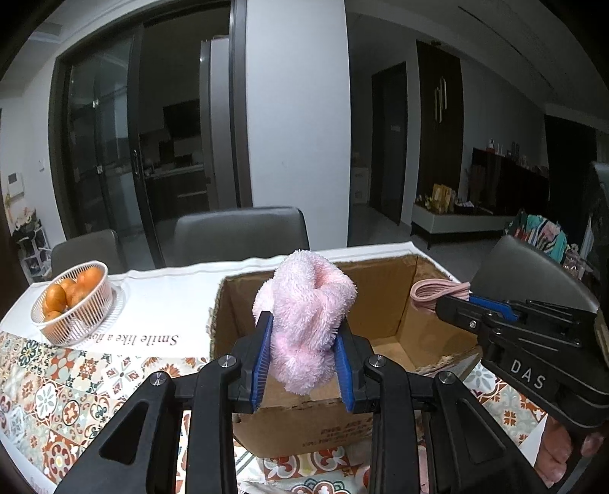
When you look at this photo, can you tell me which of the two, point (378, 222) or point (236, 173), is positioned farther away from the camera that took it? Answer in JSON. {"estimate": "point (378, 222)"}
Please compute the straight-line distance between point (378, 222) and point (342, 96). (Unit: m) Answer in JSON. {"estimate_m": 2.01}
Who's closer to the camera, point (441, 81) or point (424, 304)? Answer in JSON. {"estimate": "point (424, 304)"}
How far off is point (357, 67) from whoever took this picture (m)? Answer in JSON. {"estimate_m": 2.56}
